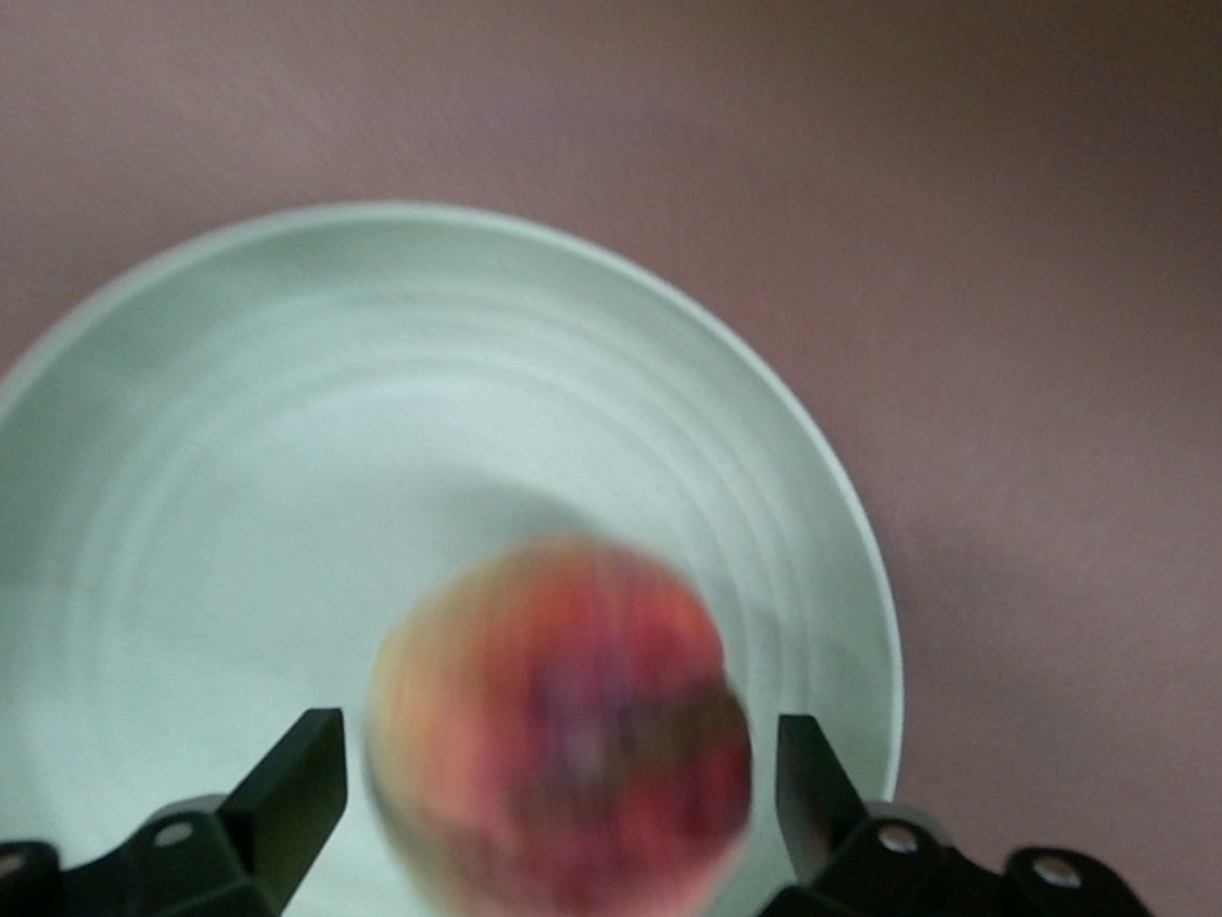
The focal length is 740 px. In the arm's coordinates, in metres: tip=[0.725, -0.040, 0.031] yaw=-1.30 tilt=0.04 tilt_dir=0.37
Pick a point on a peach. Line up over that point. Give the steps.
Peach: pixel (558, 740)
Where the gripper would land: (567, 730)
Gap right in the picture ≈ 0.000 m
Gap up in the picture ≈ 0.009 m
Picture right, in the arm's axes = (cos(yaw), sin(yaw)) = (cos(-1.30), sin(-1.30)) = (0.267, -0.964)
Picture up, in the arm's axes = (-sin(yaw), cos(yaw)) = (0.964, 0.267)
Move = gap right × picture right + gap up × picture up = 0.000 × (0.267, -0.964) + 0.009 × (0.964, 0.267) = (0.009, 0.002) m
Target = tip + move = (0.725, -0.040) + (0.009, 0.002) = (0.734, -0.038) m
Length of the move = √(0.009² + 0.002²) = 0.009 m
Lined up already (within 0.02 m)? 0.009 < 0.02, so yes
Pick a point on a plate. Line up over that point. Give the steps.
Plate: pixel (325, 405)
Where the gripper would land: (567, 730)
Gap right in the picture ≈ -0.060 m
Gap up in the picture ≈ 0.073 m
Picture right, in the arm's axes = (cos(yaw), sin(yaw)) = (cos(-1.30), sin(-1.30)) = (0.267, -0.964)
Picture up, in the arm's axes = (-sin(yaw), cos(yaw)) = (0.964, 0.267)
Move = gap right × picture right + gap up × picture up = -0.060 × (0.267, -0.964) + 0.073 × (0.964, 0.267) = (0.054, 0.077) m
Target = tip + move = (0.725, -0.040) + (0.054, 0.077) = (0.779, 0.037) m
Length of the move = √(0.054² + 0.077²) = 0.094 m
Lined up already (within 0.02 m)? 0.094 ≥ 0.02, so no
